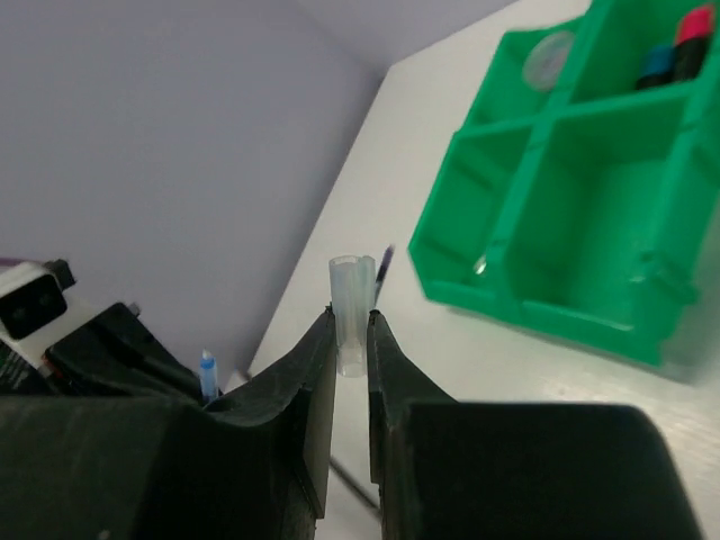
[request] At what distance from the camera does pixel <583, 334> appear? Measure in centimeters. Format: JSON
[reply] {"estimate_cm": 31.6}
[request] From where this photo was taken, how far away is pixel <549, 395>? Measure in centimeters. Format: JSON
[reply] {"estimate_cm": 35.4}
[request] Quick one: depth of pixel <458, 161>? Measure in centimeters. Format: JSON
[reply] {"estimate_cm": 46.8}
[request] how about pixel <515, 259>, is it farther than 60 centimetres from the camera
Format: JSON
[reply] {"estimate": false}
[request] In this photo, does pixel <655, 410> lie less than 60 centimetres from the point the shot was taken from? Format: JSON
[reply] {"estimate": true}
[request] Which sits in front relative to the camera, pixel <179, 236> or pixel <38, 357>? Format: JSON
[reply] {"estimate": "pixel <38, 357>"}
